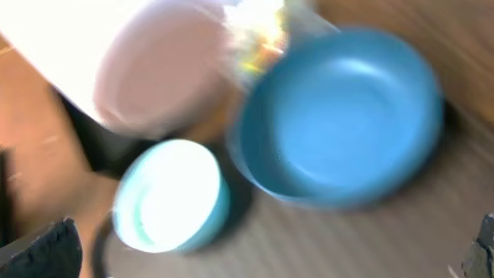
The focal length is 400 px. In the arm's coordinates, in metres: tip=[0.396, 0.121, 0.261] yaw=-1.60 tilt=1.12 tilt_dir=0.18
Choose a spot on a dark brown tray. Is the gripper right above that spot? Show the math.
Dark brown tray: pixel (311, 269)
Spot straight below the gripper: below the image
Gap right in the image ≈ -0.079 m
Gap up in the image ≈ 0.071 m
Image right, in the arm's axes = (cos(yaw), sin(yaw)) = (cos(-1.60), sin(-1.60)) = (-0.029, -1.000)
Image up, in the arm's axes = (-sin(yaw), cos(yaw)) = (1.000, -0.029)
Move = gap right × image right + gap up × image up = -0.079 × (-0.029, -1.000) + 0.071 × (1.000, -0.029) = (0.073, 0.077) m
Goal = tip + move = (0.396, 0.121) + (0.073, 0.077) = (0.469, 0.198) m
Distance to move = √(0.073² + 0.077²) = 0.106 m
Lined up (within 0.02 m)? 0.106 ≥ 0.02, so no
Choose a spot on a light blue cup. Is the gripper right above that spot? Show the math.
Light blue cup: pixel (170, 211)
Spot straight below the gripper: below the image
Gap right in the image ≈ -0.235 m
Gap up in the image ≈ 0.145 m
Image right, in the arm's axes = (cos(yaw), sin(yaw)) = (cos(-1.60), sin(-1.60)) = (-0.029, -1.000)
Image up, in the arm's axes = (-sin(yaw), cos(yaw)) = (1.000, -0.029)
Move = gap right × image right + gap up × image up = -0.235 × (-0.029, -1.000) + 0.145 × (1.000, -0.029) = (0.152, 0.231) m
Goal = tip + move = (0.396, 0.121) + (0.152, 0.231) = (0.548, 0.352) m
Distance to move = √(0.152² + 0.231²) = 0.277 m
Lined up (within 0.02 m)? 0.277 ≥ 0.02, so no
